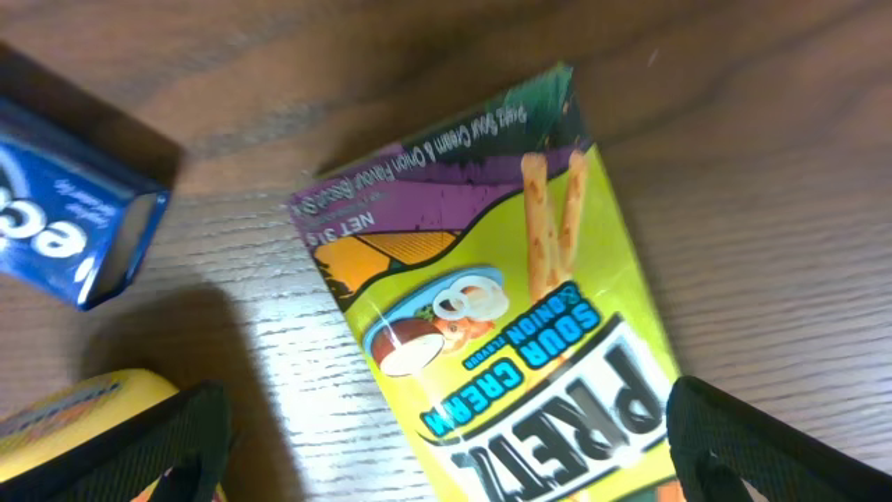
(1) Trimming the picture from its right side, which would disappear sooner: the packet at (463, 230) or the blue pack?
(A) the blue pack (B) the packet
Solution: (B)
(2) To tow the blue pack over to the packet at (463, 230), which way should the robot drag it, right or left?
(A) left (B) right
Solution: (B)
